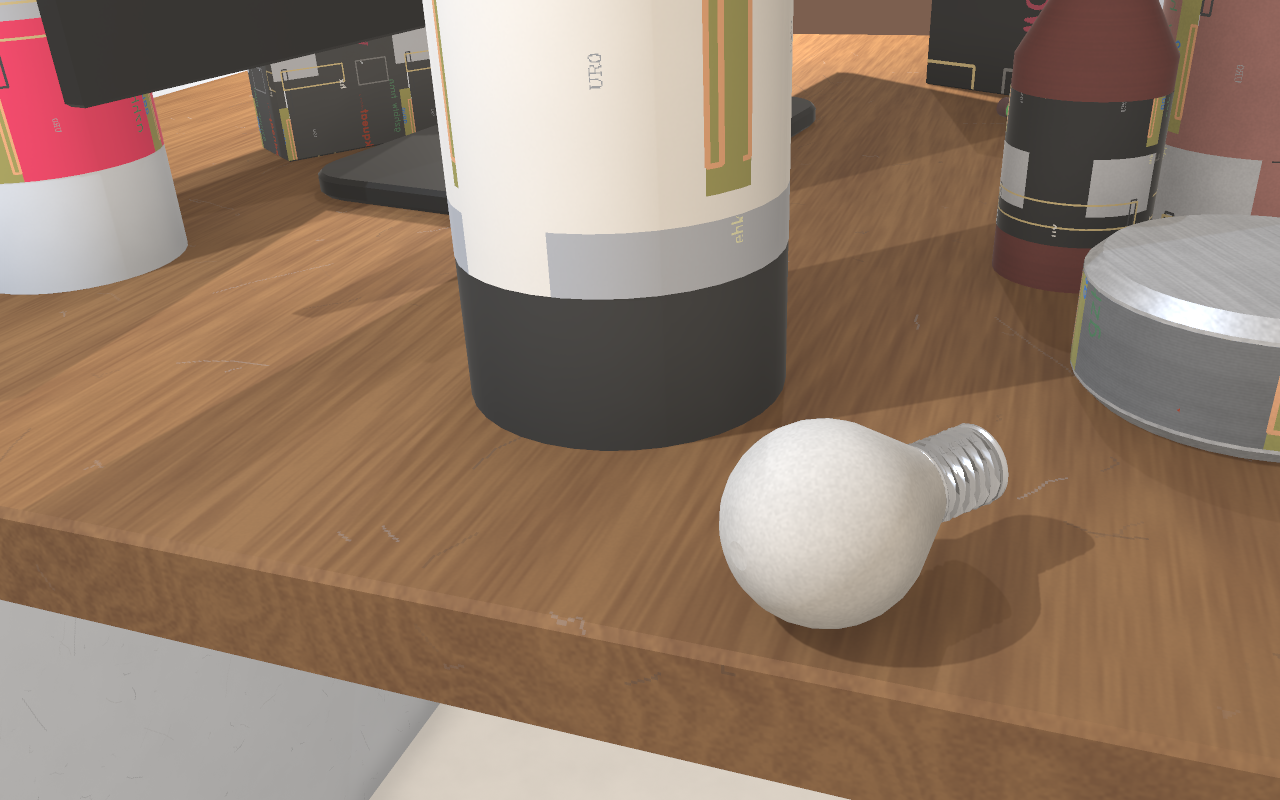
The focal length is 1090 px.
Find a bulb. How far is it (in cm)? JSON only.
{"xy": [847, 514], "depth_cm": 18.4}
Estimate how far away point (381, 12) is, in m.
0.390
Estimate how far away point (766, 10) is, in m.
0.239
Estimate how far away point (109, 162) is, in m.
0.383
